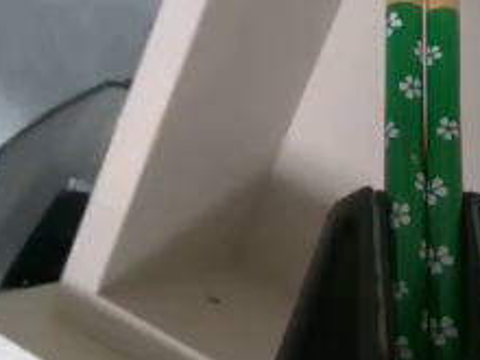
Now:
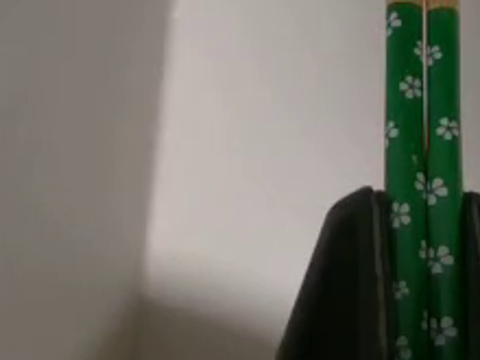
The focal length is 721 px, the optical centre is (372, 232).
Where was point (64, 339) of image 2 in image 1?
[233, 159]
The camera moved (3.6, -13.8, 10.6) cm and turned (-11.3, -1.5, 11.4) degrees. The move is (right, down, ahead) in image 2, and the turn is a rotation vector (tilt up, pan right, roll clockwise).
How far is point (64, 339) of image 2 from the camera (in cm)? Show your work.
Match in image 1: (233, 159)
Lens distortion: small
Corrected for the turn = (233, 159) rotated by (11.3, 1.5, -11.4) degrees = (221, 41)
Shift in y = 41 − 339 = -298 px
Pixels from centre = 41 − 232 = -191 px
Depth = (focal length × move down − pixels from centre × move ahead) ÷ shift = (721 × (-13.8) − (-191) × 10.6) ÷ (-298) = (-9949.8 − (-2024.6)) ÷ (-298) = -7925.2 ÷ (-298) = 26.6 cm
